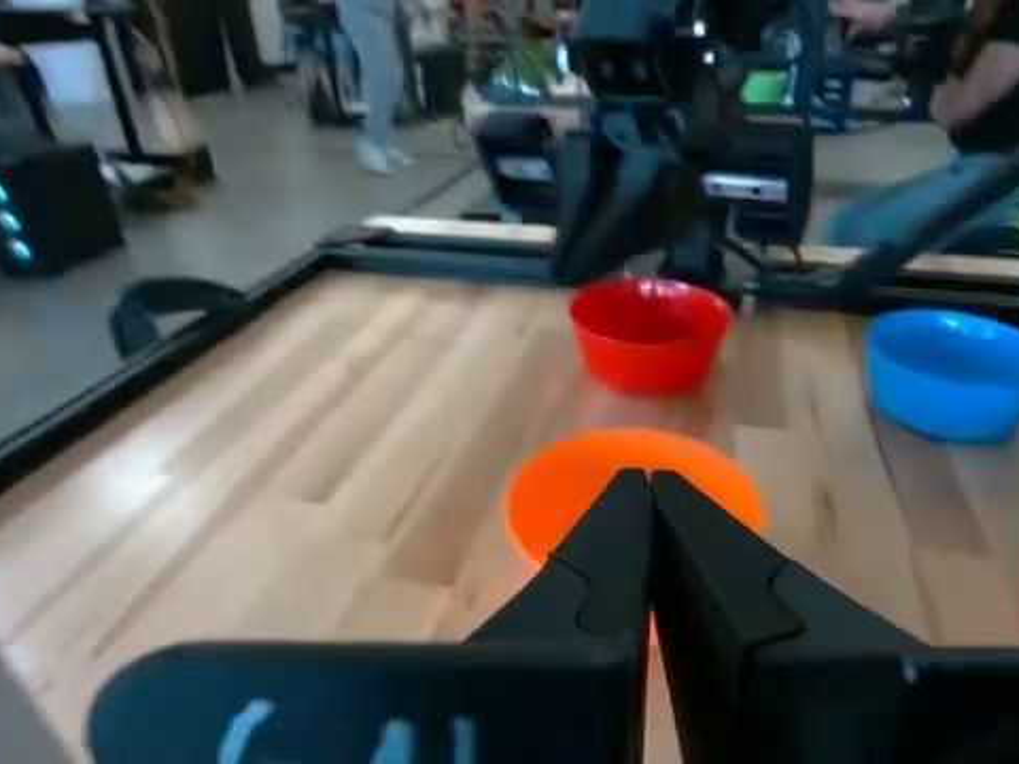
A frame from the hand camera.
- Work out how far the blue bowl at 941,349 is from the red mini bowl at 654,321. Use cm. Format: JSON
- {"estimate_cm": 21.4}
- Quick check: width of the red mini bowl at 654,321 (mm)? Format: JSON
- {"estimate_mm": 103}
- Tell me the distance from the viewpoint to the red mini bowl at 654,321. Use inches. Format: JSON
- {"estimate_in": 21.7}
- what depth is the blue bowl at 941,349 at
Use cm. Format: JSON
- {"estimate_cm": 50.3}
